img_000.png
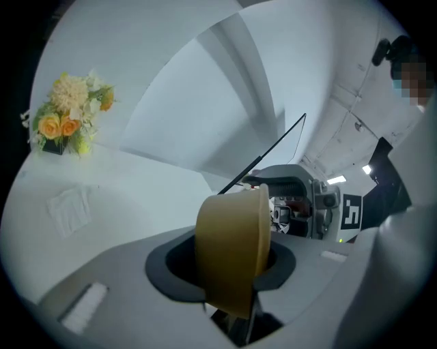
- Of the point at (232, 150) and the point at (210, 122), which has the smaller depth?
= point at (210, 122)
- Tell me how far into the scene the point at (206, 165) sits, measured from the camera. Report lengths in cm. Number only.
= 99.7
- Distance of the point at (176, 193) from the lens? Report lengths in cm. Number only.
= 43.6
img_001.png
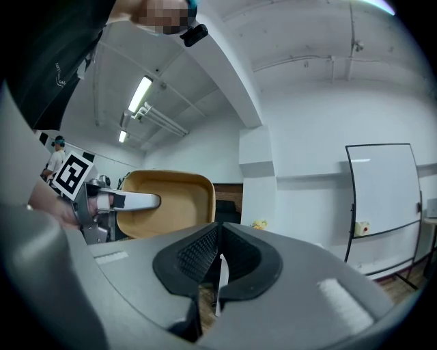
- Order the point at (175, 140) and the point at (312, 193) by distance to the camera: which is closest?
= point at (312, 193)
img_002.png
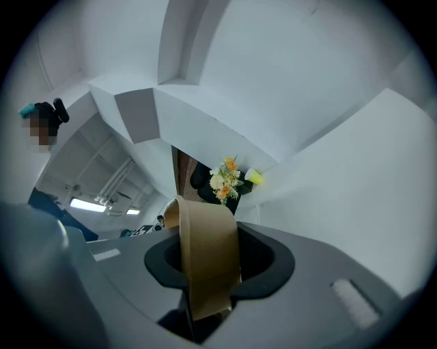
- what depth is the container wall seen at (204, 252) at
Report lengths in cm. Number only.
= 7.2
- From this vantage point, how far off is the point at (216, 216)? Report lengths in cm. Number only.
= 9.5
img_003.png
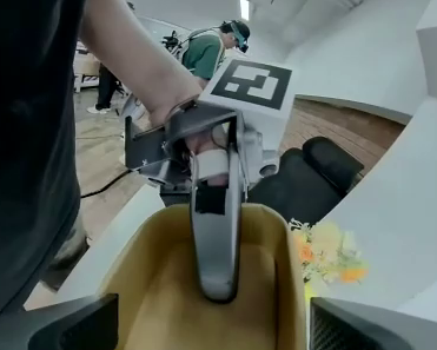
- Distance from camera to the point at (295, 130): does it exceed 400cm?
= No.
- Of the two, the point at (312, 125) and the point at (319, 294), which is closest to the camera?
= point at (319, 294)
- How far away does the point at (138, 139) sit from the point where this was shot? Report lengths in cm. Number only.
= 15.6
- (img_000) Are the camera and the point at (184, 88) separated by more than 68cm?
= No.
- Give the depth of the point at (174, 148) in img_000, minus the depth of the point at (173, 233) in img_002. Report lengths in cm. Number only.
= 59.5
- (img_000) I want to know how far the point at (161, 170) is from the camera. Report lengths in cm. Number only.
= 45.3
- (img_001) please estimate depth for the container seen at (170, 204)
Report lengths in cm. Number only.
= 17.4
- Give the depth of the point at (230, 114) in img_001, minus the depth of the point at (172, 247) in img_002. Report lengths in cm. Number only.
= 191.1
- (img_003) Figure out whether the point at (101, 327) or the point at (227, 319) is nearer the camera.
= point at (101, 327)
